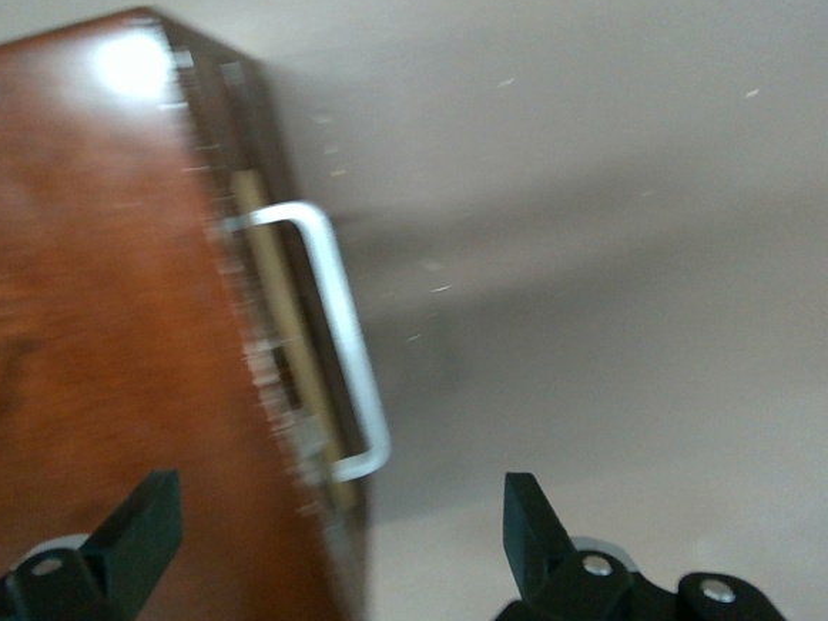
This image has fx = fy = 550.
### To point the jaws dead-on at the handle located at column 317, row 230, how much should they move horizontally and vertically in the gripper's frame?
2.0 centimeters left / 8.0 centimeters up

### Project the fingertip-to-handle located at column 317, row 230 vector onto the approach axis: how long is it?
Approximately 12.6 centimeters

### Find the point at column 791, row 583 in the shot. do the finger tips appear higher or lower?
Higher

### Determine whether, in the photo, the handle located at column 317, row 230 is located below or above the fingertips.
Above

